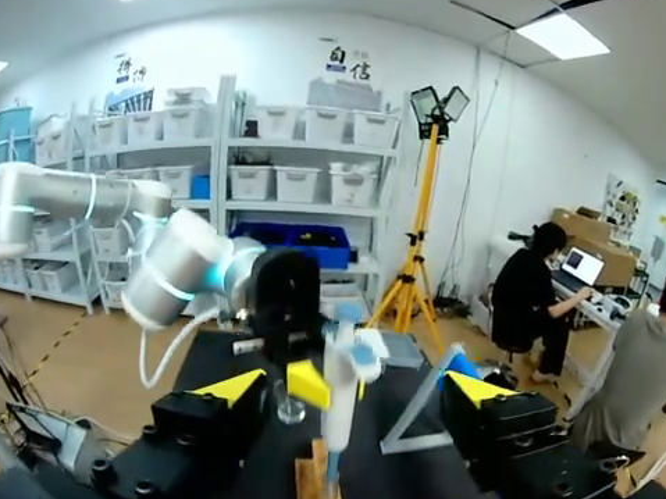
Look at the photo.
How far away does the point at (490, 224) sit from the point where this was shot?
approximately 263 cm
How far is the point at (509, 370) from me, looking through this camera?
approximately 175 cm
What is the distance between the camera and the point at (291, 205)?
approximately 191 cm
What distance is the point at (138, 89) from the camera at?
approximately 193 cm
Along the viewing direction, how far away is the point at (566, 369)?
approximately 170 cm
